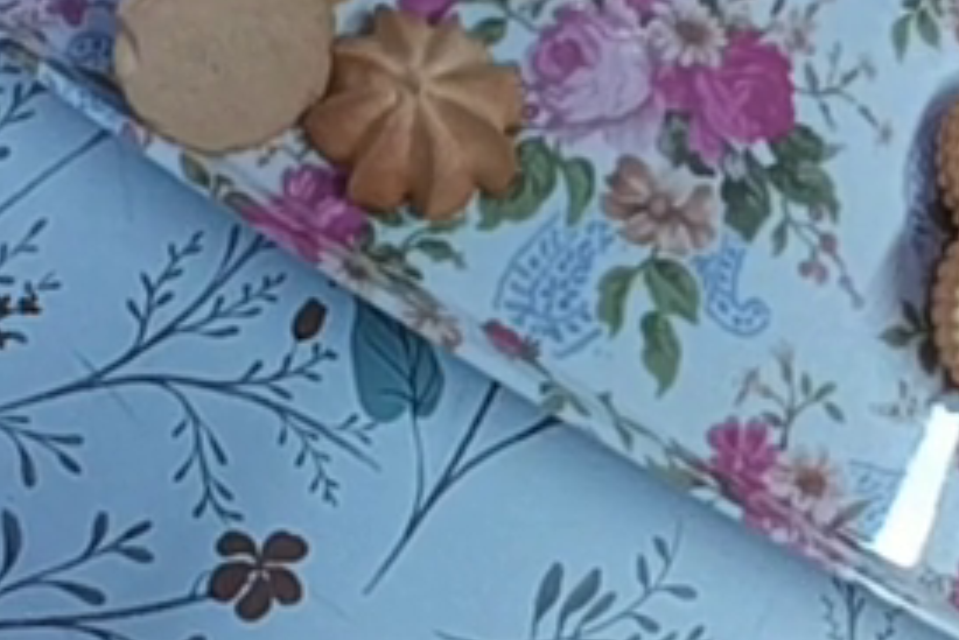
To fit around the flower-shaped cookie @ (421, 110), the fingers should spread 1.5 inches.
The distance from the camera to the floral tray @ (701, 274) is 9.5 inches.
